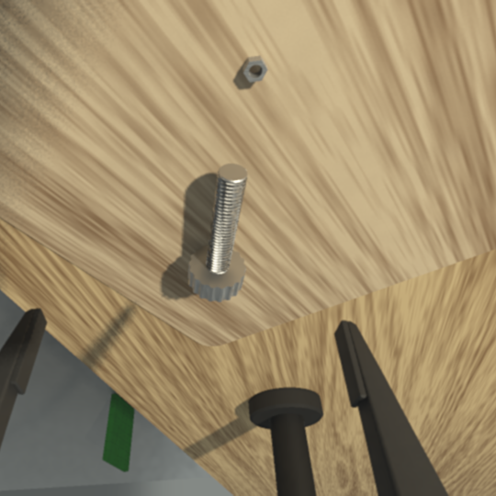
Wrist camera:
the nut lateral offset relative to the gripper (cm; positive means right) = 3
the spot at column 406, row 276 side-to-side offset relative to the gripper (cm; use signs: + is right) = 16
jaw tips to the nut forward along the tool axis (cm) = 11
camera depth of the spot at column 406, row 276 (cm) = 31
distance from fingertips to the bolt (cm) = 12
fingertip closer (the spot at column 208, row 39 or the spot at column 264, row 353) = spot at column 208, row 39
